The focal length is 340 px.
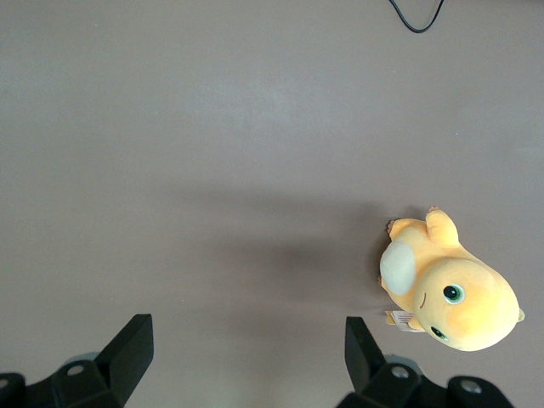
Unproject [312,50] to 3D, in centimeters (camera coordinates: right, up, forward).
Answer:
(5.5, 23.5, 52.7)

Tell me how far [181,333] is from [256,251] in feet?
0.69

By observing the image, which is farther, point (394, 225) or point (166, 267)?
point (166, 267)

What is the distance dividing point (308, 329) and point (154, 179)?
15.13 inches

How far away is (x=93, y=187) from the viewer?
56.7 cm

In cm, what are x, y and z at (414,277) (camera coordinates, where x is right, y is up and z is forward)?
(21.0, -11.6, 51.7)

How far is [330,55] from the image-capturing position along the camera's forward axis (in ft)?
1.74

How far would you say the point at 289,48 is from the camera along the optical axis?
0.53m

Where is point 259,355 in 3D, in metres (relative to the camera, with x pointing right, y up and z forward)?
(-0.033, -0.289, 0.634)

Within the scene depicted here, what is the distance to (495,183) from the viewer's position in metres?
0.57

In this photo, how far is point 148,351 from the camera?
0.14 m

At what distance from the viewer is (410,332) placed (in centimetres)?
67.2

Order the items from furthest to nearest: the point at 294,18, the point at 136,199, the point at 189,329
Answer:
the point at 189,329 > the point at 136,199 > the point at 294,18

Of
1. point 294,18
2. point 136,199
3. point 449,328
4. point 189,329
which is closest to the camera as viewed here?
point 449,328

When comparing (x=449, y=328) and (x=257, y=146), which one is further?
(x=257, y=146)

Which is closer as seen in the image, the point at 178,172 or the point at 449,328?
the point at 449,328

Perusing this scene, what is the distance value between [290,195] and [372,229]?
156 millimetres

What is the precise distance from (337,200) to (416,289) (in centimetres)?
18.4

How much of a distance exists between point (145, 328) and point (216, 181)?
44.5cm

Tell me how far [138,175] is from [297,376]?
470mm

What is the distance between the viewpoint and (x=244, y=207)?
577mm

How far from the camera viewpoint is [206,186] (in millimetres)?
568

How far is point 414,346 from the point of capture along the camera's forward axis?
2.101 ft
